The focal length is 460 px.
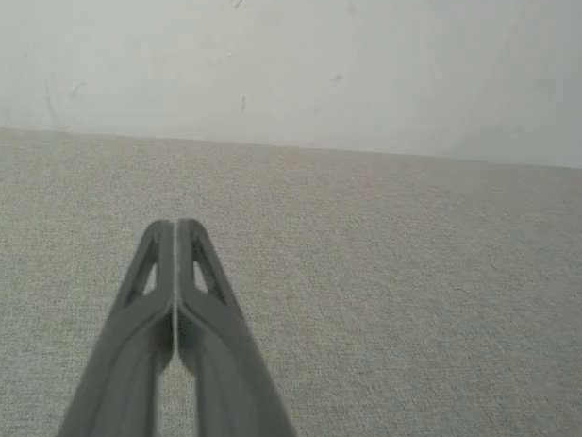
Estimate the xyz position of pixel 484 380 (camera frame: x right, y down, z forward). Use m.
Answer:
(0.102, 0.087, 0.275)

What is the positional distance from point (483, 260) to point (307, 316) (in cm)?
16.0

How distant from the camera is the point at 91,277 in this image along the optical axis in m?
0.263

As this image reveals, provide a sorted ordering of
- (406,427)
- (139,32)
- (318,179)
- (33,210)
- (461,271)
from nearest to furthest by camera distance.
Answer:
(406,427)
(33,210)
(461,271)
(318,179)
(139,32)

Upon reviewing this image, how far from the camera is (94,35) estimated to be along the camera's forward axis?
55.1 cm

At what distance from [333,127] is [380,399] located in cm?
51.2

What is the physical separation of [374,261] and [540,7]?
54.3cm

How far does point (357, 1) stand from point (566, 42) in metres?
0.319

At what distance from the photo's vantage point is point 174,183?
0.379 metres

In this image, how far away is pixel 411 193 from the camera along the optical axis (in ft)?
1.468

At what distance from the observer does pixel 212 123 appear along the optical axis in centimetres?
65.8

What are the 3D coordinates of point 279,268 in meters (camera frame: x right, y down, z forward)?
(-0.008, 0.033, 0.310)

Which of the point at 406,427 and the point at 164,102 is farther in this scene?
the point at 164,102

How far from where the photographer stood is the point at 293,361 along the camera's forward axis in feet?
0.828

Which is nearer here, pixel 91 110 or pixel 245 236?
pixel 245 236

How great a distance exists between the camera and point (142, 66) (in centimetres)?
58.9

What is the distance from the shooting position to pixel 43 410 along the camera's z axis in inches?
7.65

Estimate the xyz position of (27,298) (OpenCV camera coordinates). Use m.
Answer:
(-0.147, 0.046, 0.238)

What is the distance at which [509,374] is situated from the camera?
0.934ft

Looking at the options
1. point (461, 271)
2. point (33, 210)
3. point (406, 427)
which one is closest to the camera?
point (406, 427)

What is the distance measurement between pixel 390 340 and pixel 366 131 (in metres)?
0.490

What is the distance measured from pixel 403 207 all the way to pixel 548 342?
0.492 feet

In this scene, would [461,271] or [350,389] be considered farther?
[461,271]
